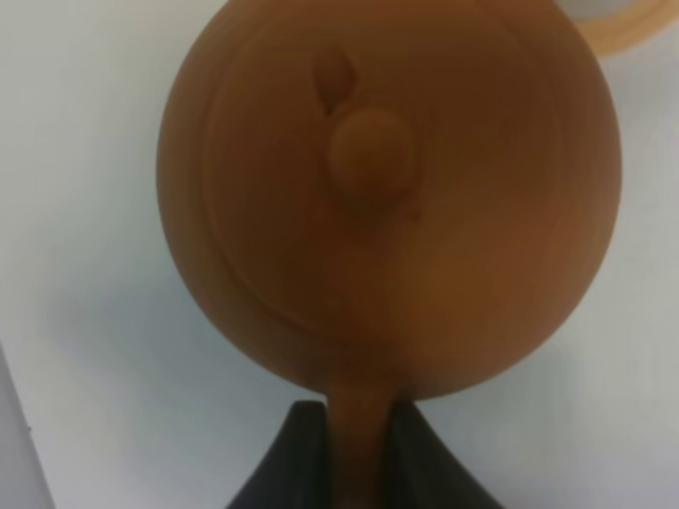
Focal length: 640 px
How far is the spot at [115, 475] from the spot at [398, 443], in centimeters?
22.3
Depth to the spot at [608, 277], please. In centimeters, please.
20.0
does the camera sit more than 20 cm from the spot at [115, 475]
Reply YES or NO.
YES
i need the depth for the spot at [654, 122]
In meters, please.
0.187
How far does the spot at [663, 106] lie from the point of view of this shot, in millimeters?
185
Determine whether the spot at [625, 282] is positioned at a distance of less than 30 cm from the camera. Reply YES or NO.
YES
